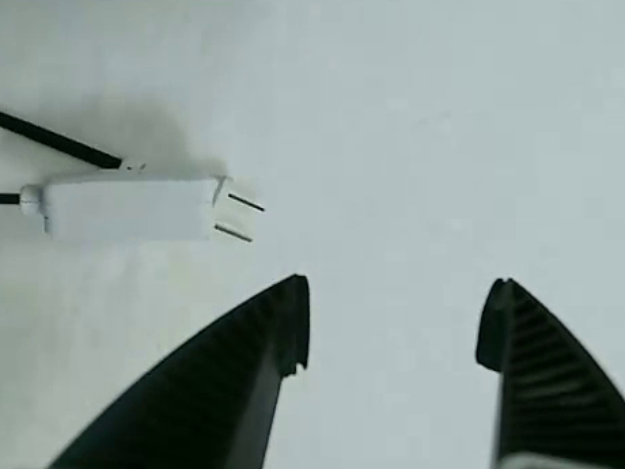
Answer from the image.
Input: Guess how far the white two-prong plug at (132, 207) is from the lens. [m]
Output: 0.226 metres
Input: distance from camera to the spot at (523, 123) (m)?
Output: 0.268 metres
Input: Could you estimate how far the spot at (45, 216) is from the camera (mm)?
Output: 221 millimetres
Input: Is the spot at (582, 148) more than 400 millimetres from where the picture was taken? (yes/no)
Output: No
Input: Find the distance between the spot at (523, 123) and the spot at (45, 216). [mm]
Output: 197 millimetres
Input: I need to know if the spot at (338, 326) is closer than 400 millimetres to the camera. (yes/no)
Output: Yes
